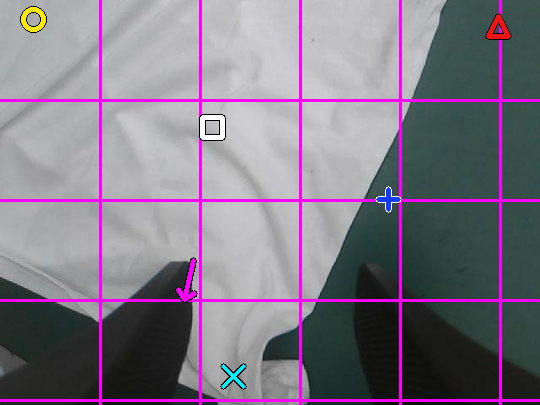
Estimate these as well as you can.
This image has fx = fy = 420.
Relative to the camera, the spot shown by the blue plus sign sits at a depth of 30cm.
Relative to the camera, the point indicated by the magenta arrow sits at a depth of 11cm.
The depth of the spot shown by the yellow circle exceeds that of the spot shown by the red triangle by 9cm.
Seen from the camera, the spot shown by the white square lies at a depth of 34cm.
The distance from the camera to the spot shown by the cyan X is 31cm.
